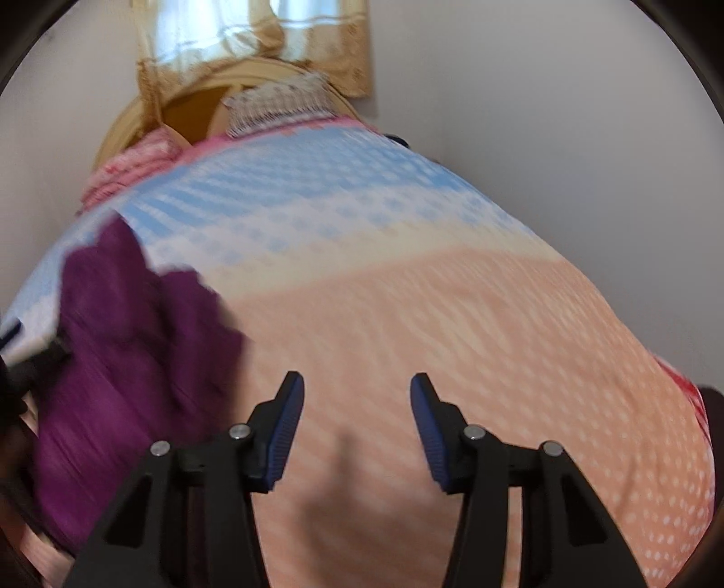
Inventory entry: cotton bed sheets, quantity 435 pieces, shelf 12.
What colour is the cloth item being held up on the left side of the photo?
The cloth item on the left is purple.
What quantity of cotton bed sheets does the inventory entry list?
The entry lists 435 pieces of cotton bed sheets.
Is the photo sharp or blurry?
Somewhat blurry, with motion blur
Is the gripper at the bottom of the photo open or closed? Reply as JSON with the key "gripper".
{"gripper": "open"}
Estimate the real-world distance between the pillow at (x=276, y=106) and the point at (x=400, y=259).
1339 millimetres.
does the pillow at (x=276, y=106) exceed 3000 millimetres in distance from the camera
Return a boolean.
False
